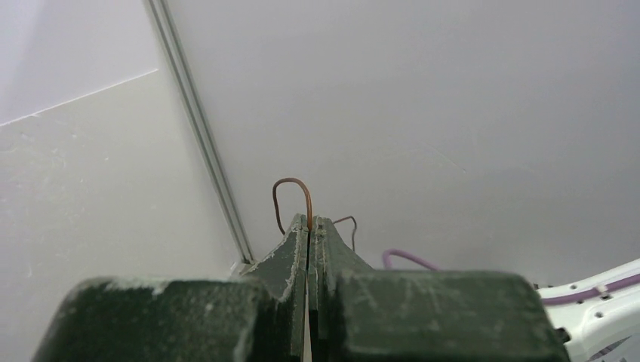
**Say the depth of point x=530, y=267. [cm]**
Its depth is about 73.4 cm.

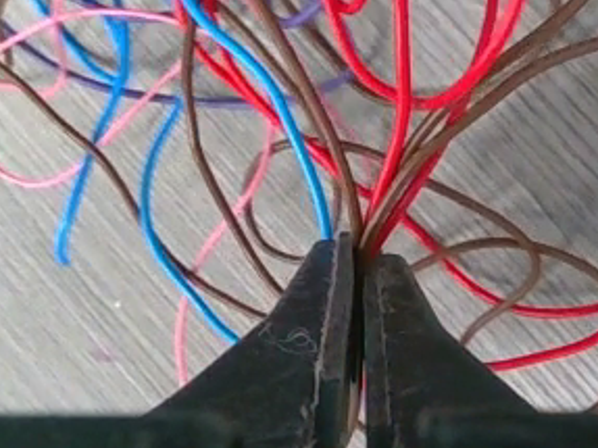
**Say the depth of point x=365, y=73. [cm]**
Its depth is about 16.8 cm.

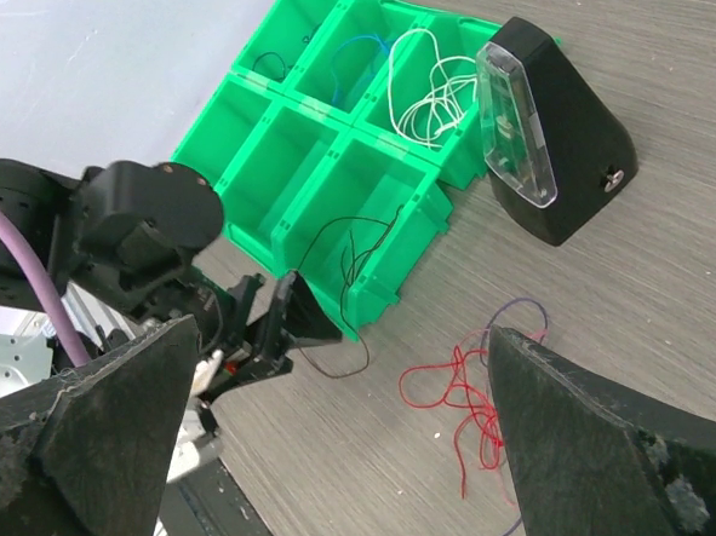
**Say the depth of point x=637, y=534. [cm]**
Its depth is about 7.4 cm.

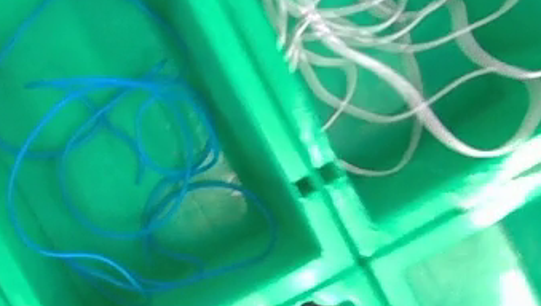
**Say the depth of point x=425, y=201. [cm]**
Its depth is about 26.6 cm.

